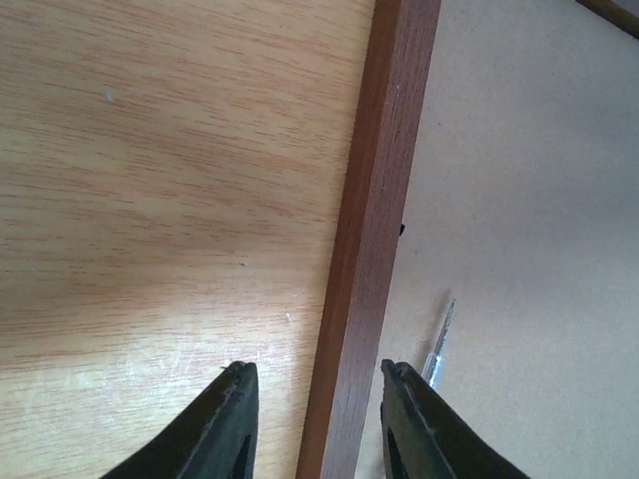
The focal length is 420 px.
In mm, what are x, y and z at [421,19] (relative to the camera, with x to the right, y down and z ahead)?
(33, -71, 134)

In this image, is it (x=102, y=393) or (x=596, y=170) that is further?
(x=596, y=170)

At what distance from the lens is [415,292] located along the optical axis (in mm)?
159

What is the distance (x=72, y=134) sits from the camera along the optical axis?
0.10 meters

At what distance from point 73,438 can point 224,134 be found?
3.81 inches

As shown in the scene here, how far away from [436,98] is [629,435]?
0.26 metres

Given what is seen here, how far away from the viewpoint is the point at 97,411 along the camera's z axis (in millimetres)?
119

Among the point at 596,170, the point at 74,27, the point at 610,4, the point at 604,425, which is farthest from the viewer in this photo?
the point at 604,425

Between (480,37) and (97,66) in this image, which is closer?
(97,66)

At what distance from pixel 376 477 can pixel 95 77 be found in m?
0.17

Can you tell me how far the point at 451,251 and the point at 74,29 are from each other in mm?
141

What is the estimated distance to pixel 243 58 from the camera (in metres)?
0.12

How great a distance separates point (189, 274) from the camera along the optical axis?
124 mm

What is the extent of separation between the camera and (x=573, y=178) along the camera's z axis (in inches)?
7.63

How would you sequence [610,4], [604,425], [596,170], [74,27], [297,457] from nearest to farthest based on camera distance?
[74,27] < [297,457] < [610,4] < [596,170] < [604,425]

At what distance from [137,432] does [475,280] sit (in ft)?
0.44

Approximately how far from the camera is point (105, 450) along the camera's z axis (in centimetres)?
12.2

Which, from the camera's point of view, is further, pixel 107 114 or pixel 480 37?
pixel 480 37

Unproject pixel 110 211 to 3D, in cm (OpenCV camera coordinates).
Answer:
(-5.6, -0.7, 11.2)

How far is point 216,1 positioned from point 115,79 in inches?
1.39

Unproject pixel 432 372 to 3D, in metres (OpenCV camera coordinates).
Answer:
(0.046, 0.054, 0.168)

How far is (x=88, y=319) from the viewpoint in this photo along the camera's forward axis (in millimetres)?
114

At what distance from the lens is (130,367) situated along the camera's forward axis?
121mm
